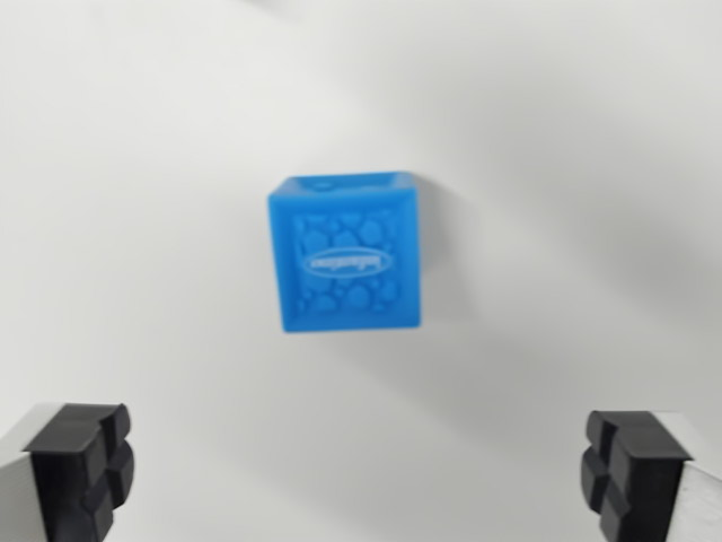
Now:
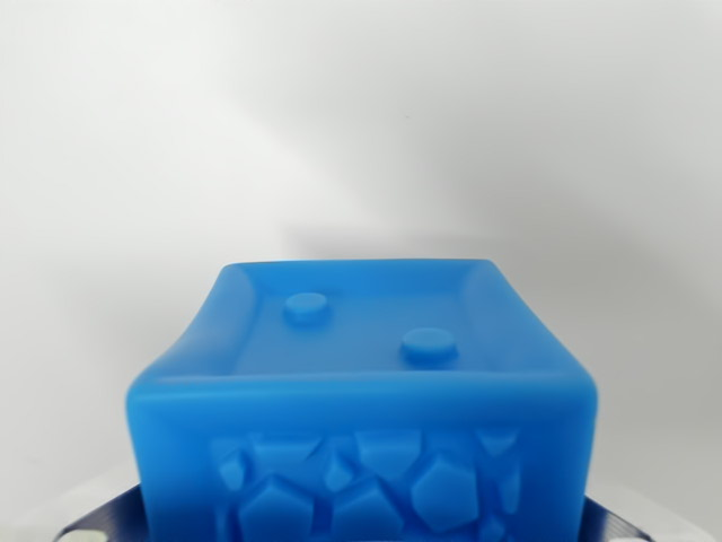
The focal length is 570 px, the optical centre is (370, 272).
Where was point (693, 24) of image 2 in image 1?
[530, 44]
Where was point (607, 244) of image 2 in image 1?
[493, 175]
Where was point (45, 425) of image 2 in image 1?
[164, 302]
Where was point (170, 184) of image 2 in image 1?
[237, 151]
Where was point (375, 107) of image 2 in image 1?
[352, 101]
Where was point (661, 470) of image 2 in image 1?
[541, 317]
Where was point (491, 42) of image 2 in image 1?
[416, 60]
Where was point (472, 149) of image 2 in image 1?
[410, 122]
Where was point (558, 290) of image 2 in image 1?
[467, 205]
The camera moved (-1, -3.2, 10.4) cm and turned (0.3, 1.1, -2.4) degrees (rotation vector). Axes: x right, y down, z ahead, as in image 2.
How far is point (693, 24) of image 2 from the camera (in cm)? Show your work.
In image 1: (530, 44)
Lens distortion: small
With the camera's turn undone = (530, 44) rotated by (-0.3, -1.1, 2.4) degrees = (527, 55)
Disparity in x = 527 − 693 = -166 px
Pixels from centre = 527 − 370 = 157 px
Depth = (focal length × move right − pixels from centre × move ahead) ÷ disparity = (570 × (-1) − 157 × 10.4) ÷ (-166) = (-570 − 1632.8) ÷ (-166) = -2202.8 ÷ (-166) = 13.3 cm
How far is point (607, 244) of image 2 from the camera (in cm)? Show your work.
In image 1: (493, 175)
Lens distortion: small
With the camera's turn undone = (493, 175) rotated by (-0.3, -1.1, 2.4) degrees = (485, 183)
Disparity in x = 485 − 607 = -122 px
Pixels from centre = 485 − 370 = 115 px
Depth = (focal length × move right − pixels from centre × move ahead) ÷ disparity = (570 × (-1) − 115 × 10.4) ÷ (-122) = (-570 − 1196) ÷ (-122) = -1766 ÷ (-122) = 14.5 cm
